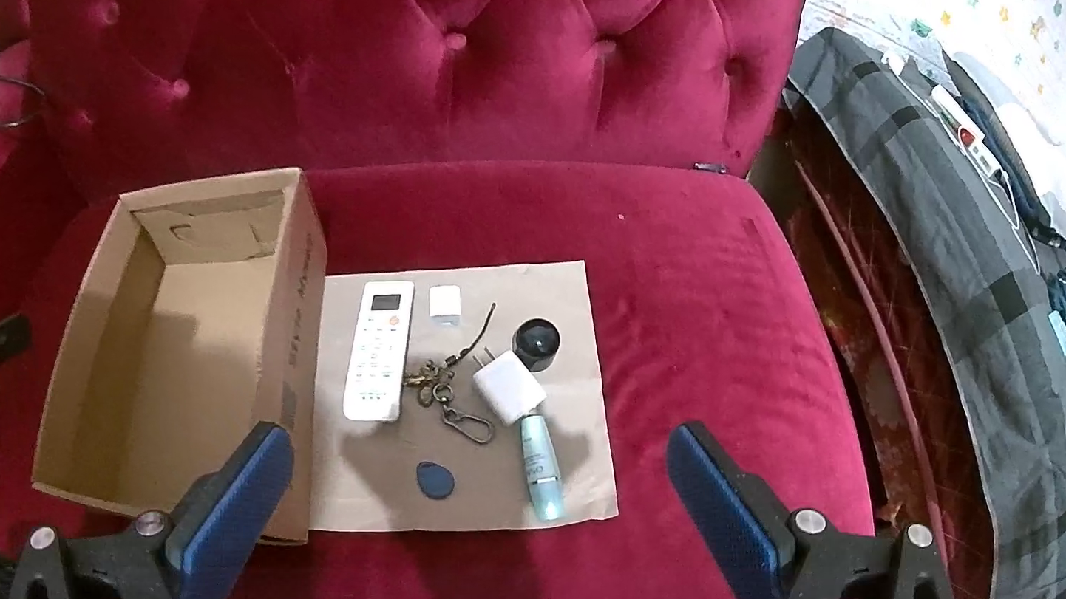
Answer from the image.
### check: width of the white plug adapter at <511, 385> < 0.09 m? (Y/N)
Y

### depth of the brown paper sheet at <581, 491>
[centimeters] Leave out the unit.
33.7

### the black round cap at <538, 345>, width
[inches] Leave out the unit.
1.5

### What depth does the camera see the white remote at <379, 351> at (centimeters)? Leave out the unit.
37.8

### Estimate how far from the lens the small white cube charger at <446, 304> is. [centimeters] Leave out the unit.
39.9

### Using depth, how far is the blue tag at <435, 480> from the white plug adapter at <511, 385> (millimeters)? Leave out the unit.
98

